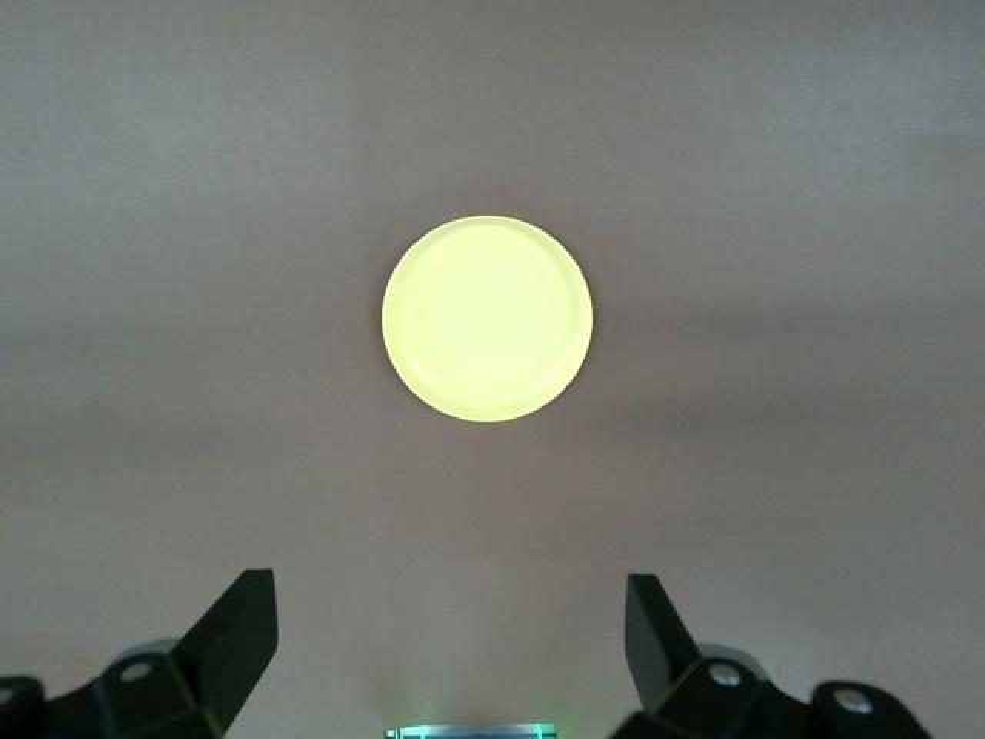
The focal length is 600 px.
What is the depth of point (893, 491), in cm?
59.6
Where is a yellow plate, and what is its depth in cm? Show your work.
Position in the image: (487, 300)
Endpoints: (382, 318), (591, 318)
Size in the image = 591 - 382 = 209 px
Physical size ≈ 18.6 cm
Depth = focal length · physical size / size in the image = 600 · 18.6 / 209 = 53.4 cm
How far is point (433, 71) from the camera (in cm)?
48.6
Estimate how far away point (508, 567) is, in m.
0.613
